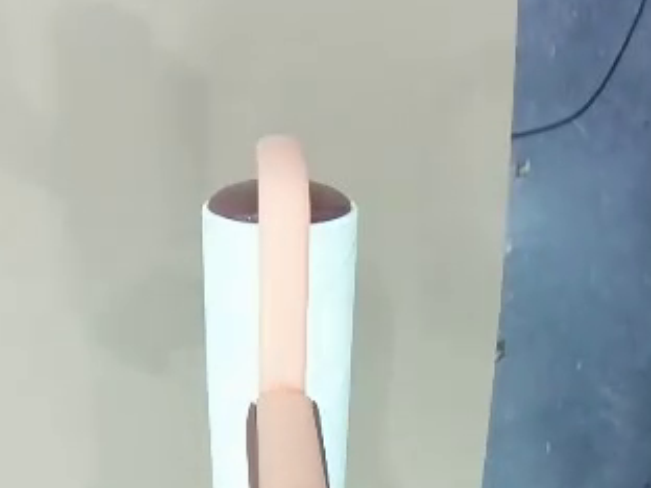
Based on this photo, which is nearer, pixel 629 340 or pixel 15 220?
pixel 15 220

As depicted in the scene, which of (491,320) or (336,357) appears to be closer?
(336,357)

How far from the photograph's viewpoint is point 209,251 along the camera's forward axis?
0.209 m

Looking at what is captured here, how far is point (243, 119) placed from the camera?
291 mm

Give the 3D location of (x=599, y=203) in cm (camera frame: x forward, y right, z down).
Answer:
(120.6, 45.3, -7.6)

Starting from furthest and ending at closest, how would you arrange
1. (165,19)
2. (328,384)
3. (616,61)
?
(616,61) → (165,19) → (328,384)

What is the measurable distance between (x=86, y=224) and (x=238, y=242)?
11.8 centimetres

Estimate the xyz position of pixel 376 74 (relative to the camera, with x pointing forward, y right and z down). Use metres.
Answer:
(0.293, 0.020, -0.067)

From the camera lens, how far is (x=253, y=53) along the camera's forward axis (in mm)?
284

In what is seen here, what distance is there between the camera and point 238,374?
0.208 m

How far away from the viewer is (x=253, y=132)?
0.293 meters

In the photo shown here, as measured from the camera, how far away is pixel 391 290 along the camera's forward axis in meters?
0.321

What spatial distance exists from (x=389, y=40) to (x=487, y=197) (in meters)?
0.078

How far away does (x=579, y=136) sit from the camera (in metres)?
1.172

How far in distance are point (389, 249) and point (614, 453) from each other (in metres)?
1.224

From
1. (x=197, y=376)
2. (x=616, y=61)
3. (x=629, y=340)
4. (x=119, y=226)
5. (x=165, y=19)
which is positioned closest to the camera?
(x=165, y=19)

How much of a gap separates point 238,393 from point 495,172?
15.8 centimetres

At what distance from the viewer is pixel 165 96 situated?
0.931 feet

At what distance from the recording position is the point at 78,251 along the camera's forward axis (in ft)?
0.970

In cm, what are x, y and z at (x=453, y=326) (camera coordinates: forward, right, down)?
(33.0, 5.7, 3.6)

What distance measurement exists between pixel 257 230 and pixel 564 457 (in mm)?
1301

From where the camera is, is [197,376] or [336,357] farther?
[197,376]

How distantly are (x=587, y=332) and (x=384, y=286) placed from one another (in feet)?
3.427
